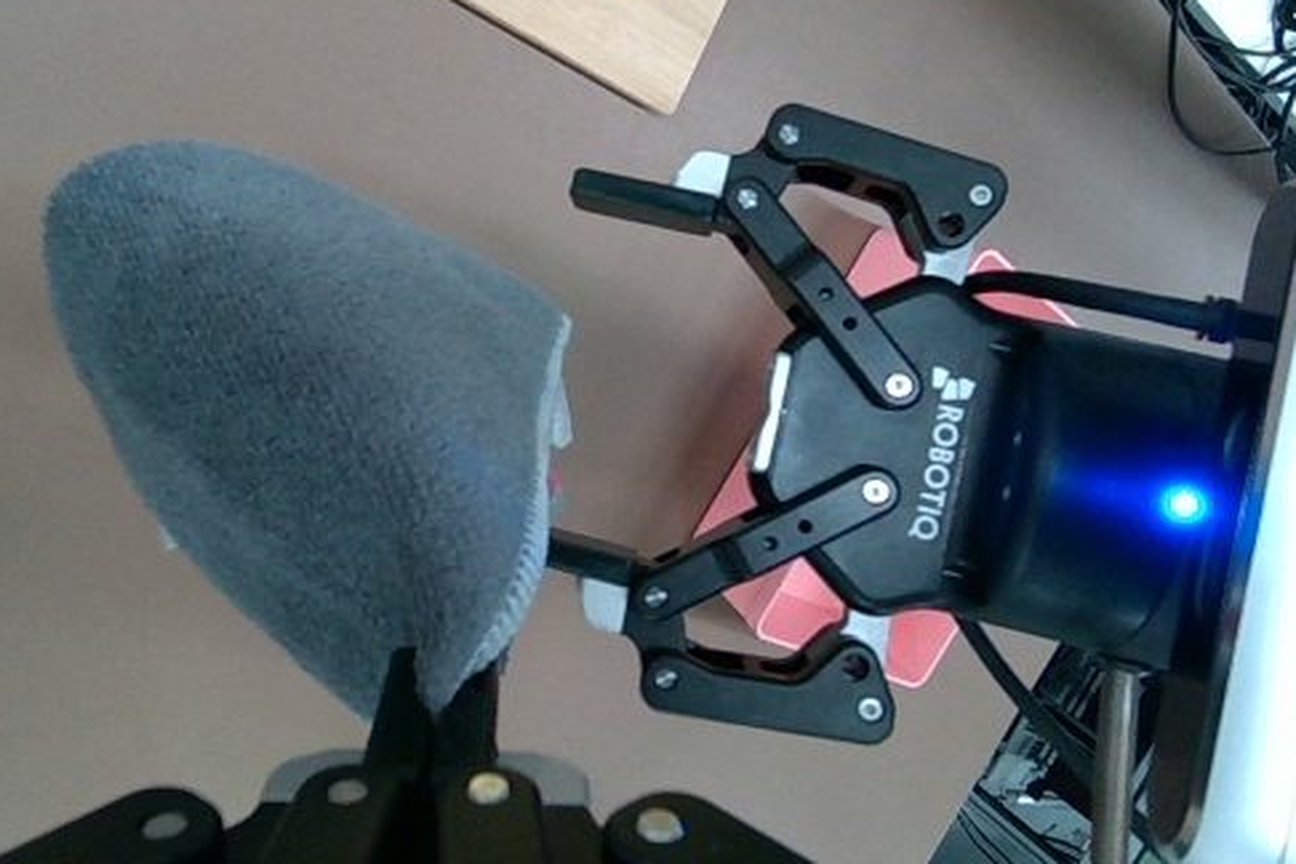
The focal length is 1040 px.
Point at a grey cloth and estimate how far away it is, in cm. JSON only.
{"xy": [329, 390], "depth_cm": 16.2}
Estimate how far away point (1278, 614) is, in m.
0.199
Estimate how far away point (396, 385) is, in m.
0.160
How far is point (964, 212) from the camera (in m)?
0.254
